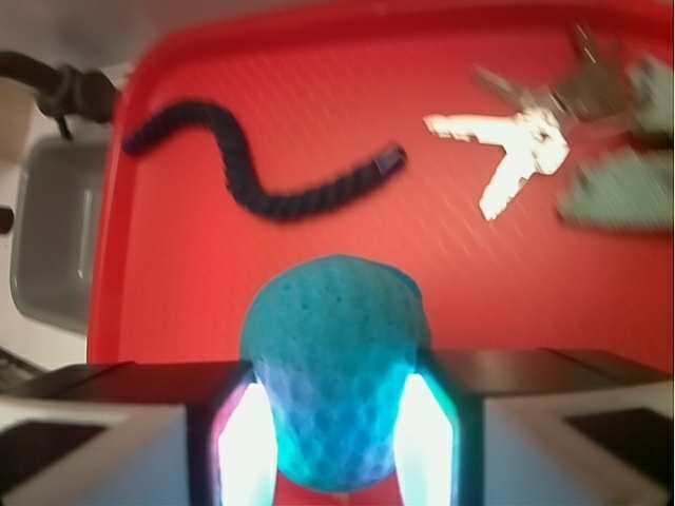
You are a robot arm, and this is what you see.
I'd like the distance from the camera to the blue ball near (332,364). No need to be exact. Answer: Roughly 8 cm from the viewpoint.
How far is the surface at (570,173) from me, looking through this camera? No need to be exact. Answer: I'd estimate 16 cm.
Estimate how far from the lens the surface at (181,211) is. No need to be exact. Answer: About 24 cm from the camera.
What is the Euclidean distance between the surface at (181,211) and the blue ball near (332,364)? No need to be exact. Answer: Close to 20 cm.
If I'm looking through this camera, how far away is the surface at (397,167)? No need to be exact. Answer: Around 18 cm.
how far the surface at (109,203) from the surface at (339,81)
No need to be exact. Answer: Estimated: 19 cm.
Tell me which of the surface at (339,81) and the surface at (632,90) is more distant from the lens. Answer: The surface at (339,81) sits farther back.
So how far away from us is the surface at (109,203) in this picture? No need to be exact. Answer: Its depth is about 25 cm.
